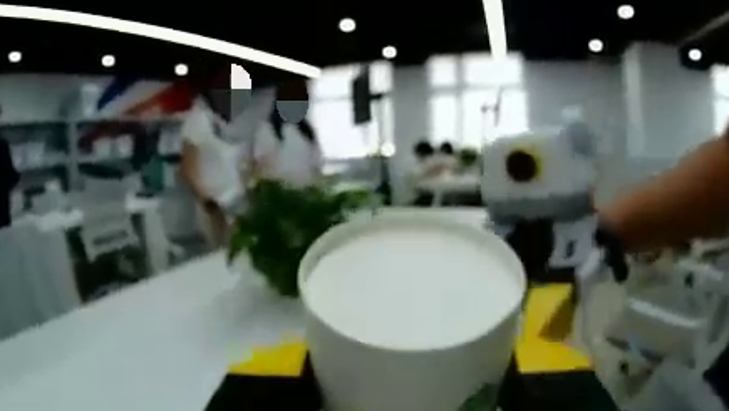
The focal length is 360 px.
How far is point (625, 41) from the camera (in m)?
4.47
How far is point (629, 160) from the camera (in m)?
4.69
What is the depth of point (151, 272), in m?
2.50
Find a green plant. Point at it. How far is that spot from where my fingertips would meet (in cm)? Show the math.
Where the fingertips would meet: at (389, 329), depth ≈ 12.4 cm
Green plant: at (284, 218), depth ≈ 72.4 cm
Ahead = object depth − fingertip depth = 72.4 − 12.4 = 60.0 cm
Right of the fingertips ≈ -23.3 cm
Down from the fingertips ≈ 0.7 cm
Total distance = √(ahead² + right² + down²) = √(60.0² + (-23.3)² + 0.7²) = 64.4 cm
